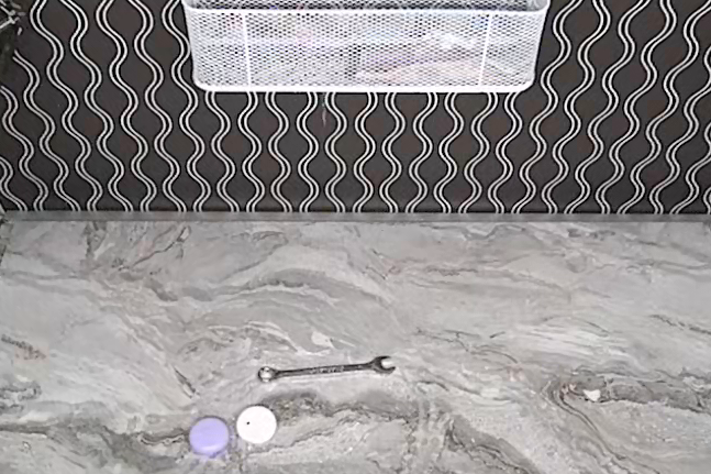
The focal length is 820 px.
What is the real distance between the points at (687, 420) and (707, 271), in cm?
26.2
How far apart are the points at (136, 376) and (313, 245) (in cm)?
32.0
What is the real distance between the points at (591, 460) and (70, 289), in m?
0.725
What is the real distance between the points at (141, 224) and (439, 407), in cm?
52.4
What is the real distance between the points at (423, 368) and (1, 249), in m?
0.638
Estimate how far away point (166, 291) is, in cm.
114.5
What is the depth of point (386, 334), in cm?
110.6
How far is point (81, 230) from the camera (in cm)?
121.2
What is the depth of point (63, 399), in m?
1.038
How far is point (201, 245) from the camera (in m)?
1.194
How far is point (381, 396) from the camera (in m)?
1.039
